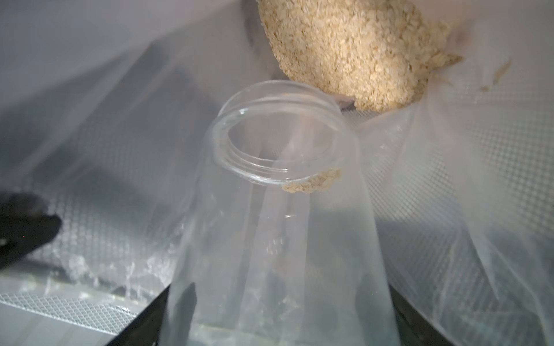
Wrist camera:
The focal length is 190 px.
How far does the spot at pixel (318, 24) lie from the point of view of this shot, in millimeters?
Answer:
About 163 mm
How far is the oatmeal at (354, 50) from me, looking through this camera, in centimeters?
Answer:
About 16.3 cm
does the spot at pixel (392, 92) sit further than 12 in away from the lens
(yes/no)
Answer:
No
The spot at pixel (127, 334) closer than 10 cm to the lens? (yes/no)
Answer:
Yes
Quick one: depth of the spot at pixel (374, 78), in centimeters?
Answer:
About 16.8 cm
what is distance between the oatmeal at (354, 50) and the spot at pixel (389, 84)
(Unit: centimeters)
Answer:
About 4.0 cm
